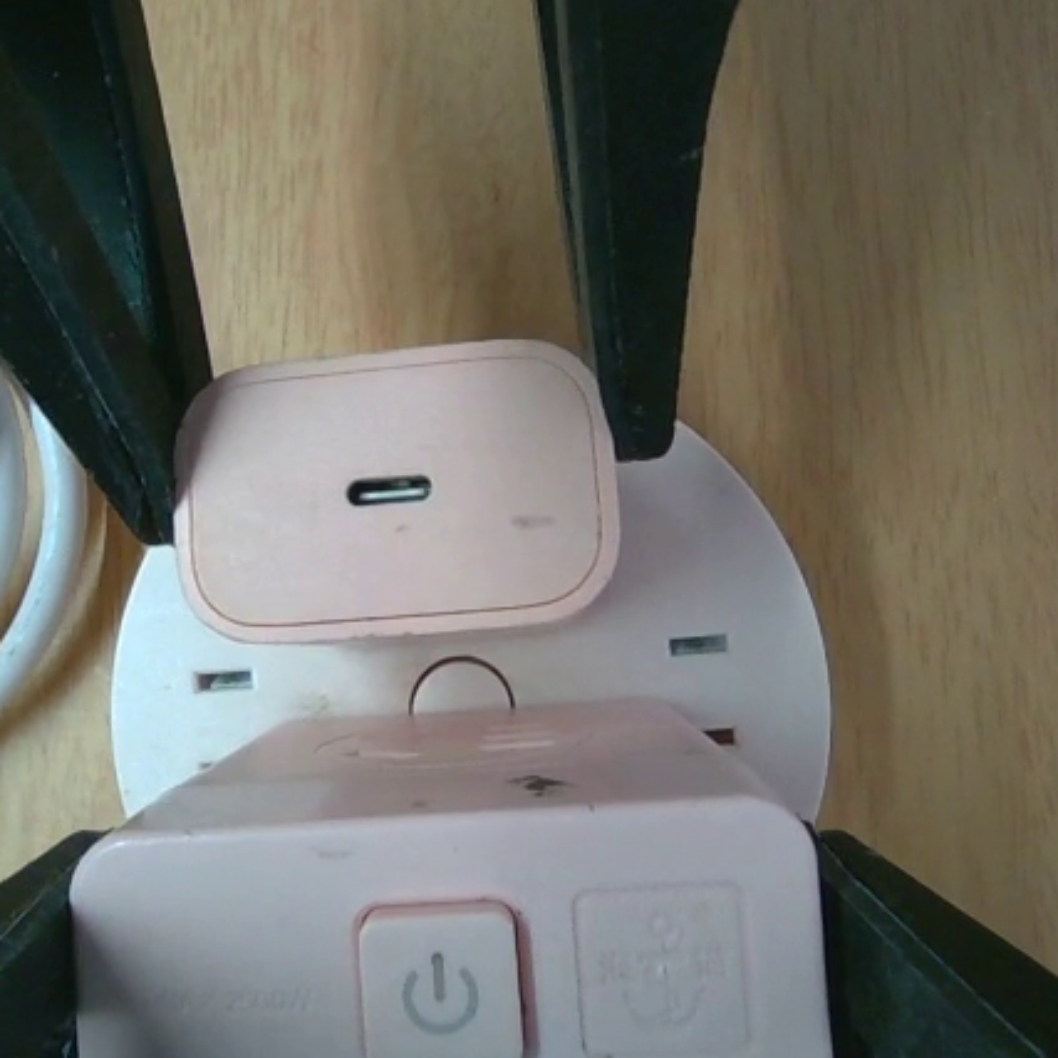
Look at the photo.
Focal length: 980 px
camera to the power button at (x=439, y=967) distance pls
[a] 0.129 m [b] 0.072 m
[b]

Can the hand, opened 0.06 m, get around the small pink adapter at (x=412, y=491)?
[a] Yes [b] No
[a]

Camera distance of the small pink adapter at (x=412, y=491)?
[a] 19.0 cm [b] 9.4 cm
[b]

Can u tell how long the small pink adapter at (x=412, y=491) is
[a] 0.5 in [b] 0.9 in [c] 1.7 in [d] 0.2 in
[c]

